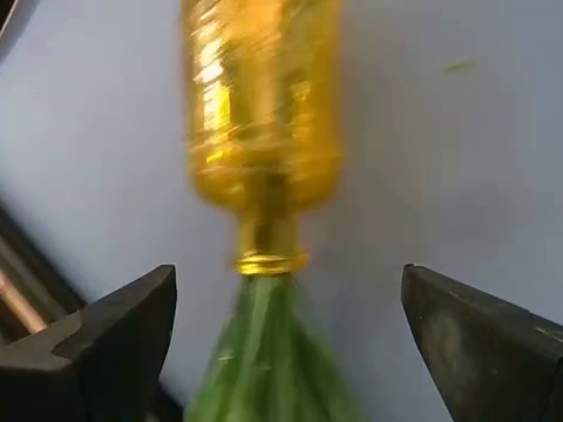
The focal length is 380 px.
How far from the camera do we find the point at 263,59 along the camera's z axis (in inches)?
5.03

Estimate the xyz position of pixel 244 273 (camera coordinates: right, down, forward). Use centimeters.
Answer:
(-1.5, 2.5, 15.1)

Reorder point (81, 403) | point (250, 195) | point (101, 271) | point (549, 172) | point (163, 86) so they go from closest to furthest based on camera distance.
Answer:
point (81, 403), point (250, 195), point (549, 172), point (163, 86), point (101, 271)

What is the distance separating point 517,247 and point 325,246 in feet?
0.265

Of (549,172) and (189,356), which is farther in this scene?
(189,356)

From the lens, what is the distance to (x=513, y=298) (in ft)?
0.551

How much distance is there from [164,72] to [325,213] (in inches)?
4.44

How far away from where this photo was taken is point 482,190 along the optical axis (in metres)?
0.166

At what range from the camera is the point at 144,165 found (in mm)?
210

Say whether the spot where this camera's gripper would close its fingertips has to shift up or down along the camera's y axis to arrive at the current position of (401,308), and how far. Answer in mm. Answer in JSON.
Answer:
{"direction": "down", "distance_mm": 26}

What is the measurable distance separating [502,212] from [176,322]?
6.87 inches

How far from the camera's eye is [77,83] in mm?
214

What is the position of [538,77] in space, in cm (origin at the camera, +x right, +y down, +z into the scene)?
(10.1, -5.2, 15.5)

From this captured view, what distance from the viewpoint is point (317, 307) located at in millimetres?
192

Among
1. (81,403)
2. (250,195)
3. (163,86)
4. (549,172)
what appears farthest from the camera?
(163,86)

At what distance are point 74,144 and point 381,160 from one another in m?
0.176

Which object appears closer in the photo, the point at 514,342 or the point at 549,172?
the point at 514,342

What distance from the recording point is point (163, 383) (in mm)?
225

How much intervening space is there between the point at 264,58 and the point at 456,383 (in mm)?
108

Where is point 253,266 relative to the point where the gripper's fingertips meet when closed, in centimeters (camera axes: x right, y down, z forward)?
(-1.4, 0.2, 3.8)

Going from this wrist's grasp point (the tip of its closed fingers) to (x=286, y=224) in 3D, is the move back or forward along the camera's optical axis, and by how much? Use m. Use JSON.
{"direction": "forward", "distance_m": 0.036}

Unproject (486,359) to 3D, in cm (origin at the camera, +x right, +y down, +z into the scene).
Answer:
(4.0, 2.9, 7.6)

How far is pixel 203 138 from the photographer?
13.2 cm

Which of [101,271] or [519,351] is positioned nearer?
[519,351]

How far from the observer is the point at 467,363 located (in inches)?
3.19

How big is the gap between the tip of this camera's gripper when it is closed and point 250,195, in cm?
3.9

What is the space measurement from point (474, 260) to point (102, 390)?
0.514ft
